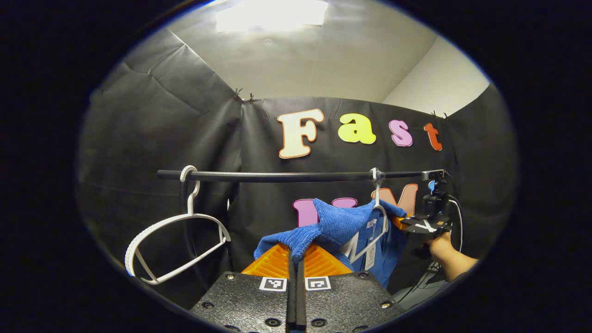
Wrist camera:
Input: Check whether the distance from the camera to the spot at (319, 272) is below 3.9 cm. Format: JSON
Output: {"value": false}
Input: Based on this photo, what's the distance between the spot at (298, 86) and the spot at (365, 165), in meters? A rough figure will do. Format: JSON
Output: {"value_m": 1.69}
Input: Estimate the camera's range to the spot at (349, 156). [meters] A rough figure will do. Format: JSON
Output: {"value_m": 0.72}
